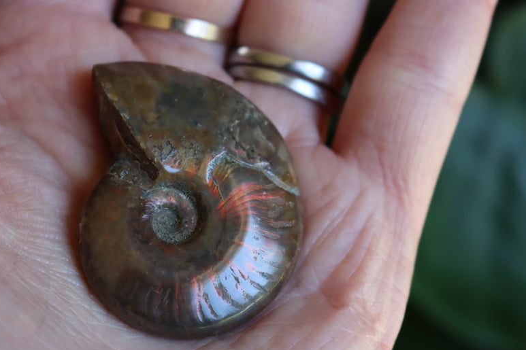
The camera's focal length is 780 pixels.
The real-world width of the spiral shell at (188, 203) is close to 4.1 cm.
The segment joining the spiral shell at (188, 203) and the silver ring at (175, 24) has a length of 4.0 cm.
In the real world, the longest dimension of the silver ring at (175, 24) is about 2.1 cm.
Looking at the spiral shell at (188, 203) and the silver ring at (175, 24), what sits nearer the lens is the spiral shell.
